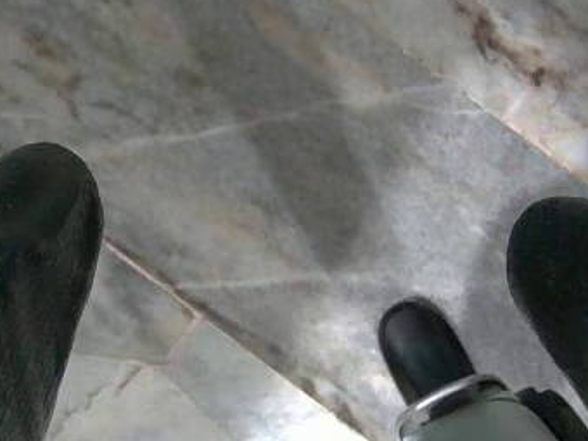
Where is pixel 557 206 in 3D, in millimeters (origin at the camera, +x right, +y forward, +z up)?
(36, 98, 2)

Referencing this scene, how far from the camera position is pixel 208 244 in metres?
0.649

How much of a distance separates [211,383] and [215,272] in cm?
10.2

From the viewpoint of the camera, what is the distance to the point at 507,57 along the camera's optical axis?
2.106 ft

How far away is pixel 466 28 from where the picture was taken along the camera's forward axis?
640mm

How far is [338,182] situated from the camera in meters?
0.646

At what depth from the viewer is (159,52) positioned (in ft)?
2.101

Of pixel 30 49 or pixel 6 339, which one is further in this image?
pixel 30 49

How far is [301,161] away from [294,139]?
0.071 ft

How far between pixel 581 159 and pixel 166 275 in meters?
0.394

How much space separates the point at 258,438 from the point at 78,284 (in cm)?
59.6

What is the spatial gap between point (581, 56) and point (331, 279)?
0.307m

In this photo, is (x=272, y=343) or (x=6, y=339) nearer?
(x=6, y=339)

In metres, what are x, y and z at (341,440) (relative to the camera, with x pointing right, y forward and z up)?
(0.043, 0.658, -0.200)

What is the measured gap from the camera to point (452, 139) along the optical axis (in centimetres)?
64.5

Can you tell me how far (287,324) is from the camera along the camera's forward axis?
2.143ft

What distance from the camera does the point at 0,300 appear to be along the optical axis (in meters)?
0.067

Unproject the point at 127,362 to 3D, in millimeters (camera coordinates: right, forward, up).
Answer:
(-155, 656, -131)

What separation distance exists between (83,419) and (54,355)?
620 millimetres

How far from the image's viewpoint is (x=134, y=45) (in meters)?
0.640
